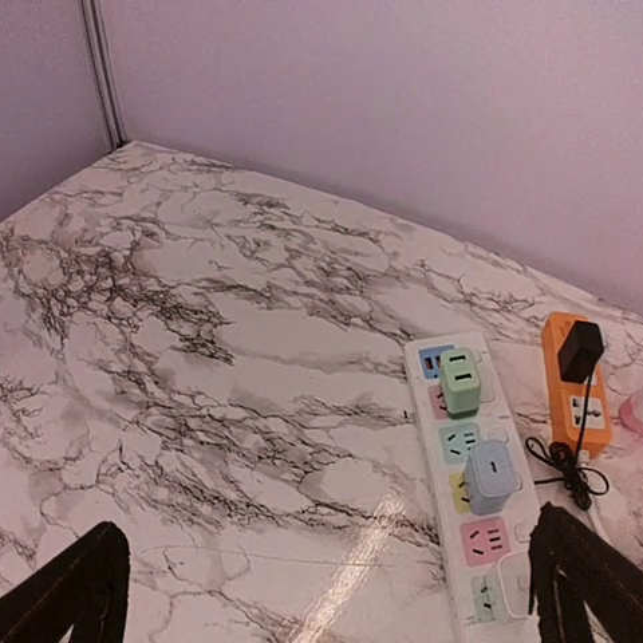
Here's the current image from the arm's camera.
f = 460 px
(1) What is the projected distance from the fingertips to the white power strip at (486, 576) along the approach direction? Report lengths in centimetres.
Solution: 10.4
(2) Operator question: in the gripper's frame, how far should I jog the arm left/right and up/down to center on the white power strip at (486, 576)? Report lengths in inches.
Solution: right 4.6 / down 7.6
